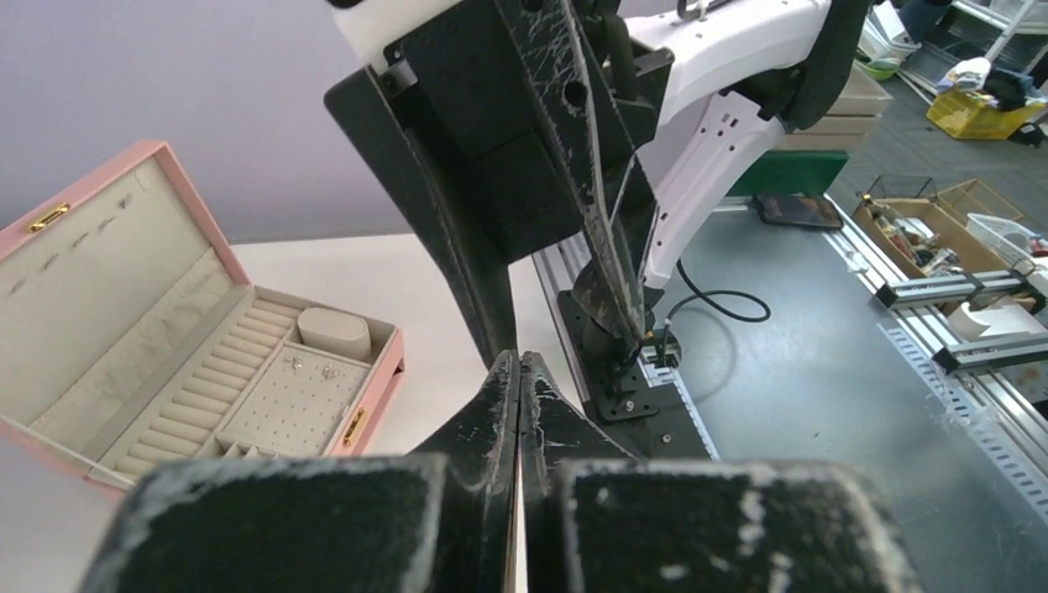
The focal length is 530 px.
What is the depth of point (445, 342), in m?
0.646
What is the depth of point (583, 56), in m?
0.174
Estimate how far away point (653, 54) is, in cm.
33.1
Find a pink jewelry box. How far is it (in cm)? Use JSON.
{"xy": [172, 363], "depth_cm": 48.8}
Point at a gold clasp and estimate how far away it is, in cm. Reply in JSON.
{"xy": [59, 210], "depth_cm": 37.7}
